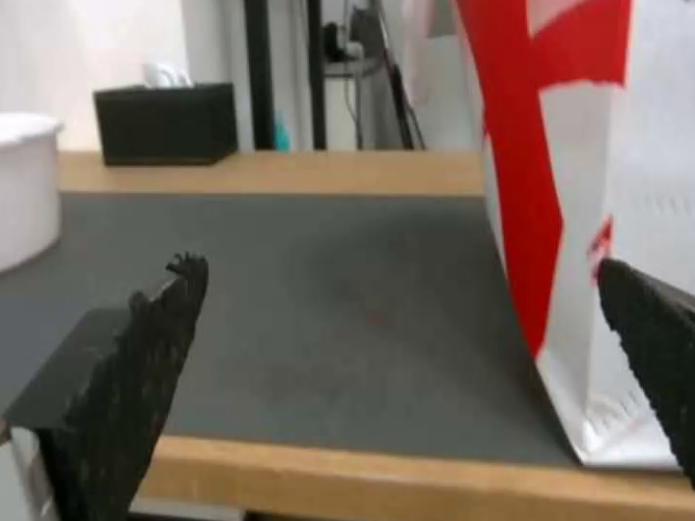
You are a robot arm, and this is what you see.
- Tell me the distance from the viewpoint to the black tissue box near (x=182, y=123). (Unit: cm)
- Roughly 78.9 centimetres.
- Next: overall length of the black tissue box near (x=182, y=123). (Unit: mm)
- Roughly 226 millimetres.
